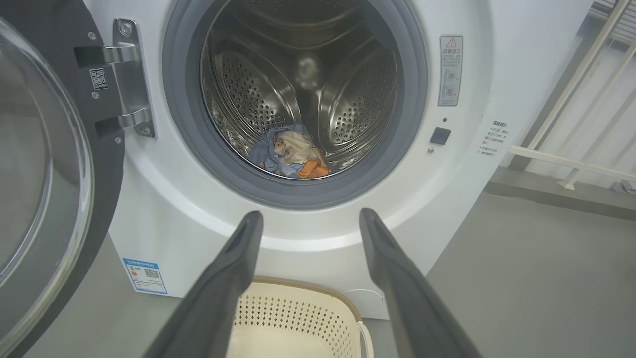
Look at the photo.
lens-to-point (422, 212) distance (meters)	0.37
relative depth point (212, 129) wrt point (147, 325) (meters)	-0.08
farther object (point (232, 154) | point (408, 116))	point (232, 154)
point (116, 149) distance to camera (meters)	0.27
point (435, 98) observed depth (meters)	0.30
